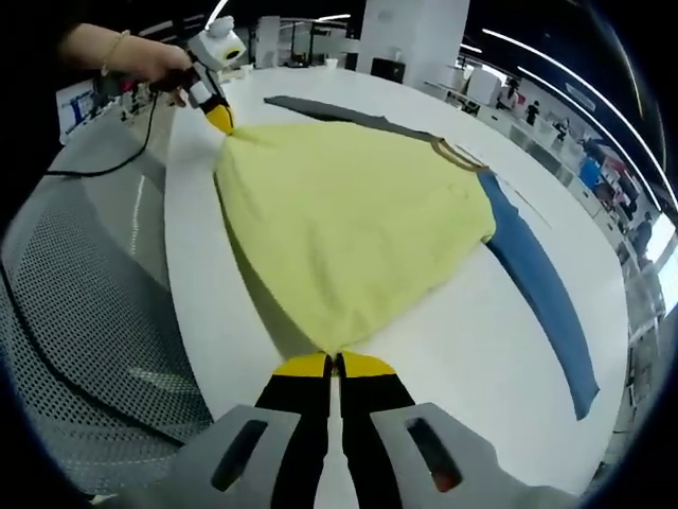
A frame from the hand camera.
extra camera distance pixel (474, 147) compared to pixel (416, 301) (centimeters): 27.0
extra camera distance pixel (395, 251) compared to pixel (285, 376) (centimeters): 11.6
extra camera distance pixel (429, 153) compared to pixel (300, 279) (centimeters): 18.1
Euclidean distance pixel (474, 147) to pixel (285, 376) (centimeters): 61.5
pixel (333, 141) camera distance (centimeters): 32.6
